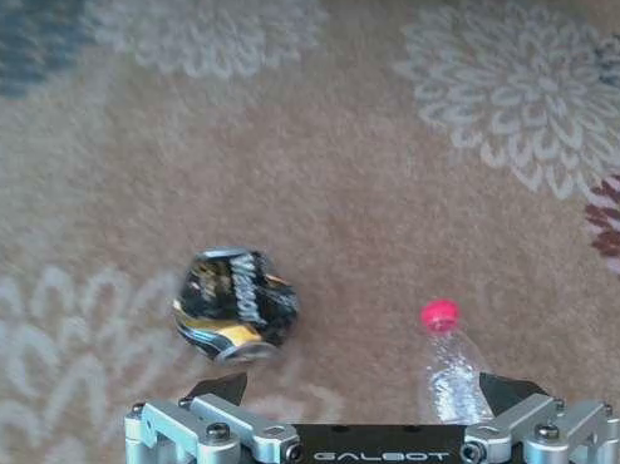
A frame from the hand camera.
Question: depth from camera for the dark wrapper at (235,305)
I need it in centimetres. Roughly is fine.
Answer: 41 cm

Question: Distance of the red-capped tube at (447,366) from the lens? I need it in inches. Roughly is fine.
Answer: 17 in

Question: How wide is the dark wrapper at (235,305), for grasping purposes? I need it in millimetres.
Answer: 98 mm

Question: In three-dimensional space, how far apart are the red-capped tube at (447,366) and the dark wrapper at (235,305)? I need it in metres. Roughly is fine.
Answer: 0.19 m

